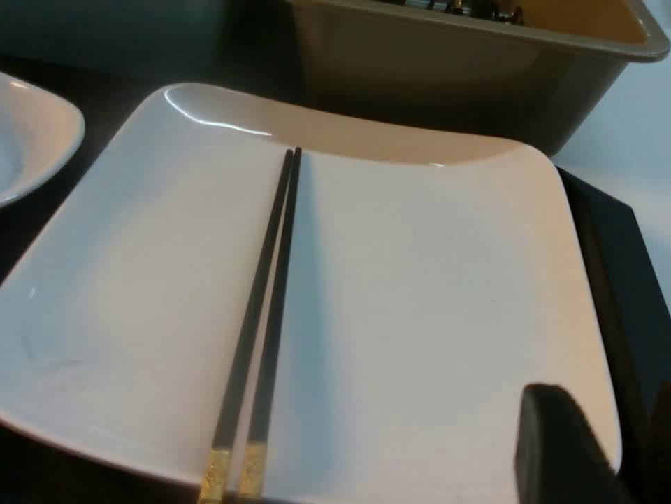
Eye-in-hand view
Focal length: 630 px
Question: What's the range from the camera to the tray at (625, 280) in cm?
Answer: Approximately 28.1 centimeters.

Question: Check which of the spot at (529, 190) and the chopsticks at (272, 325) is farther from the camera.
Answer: The spot at (529, 190).

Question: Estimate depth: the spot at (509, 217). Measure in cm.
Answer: Approximately 33.1 centimeters.

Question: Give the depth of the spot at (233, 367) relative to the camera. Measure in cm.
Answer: Approximately 24.8 centimeters.

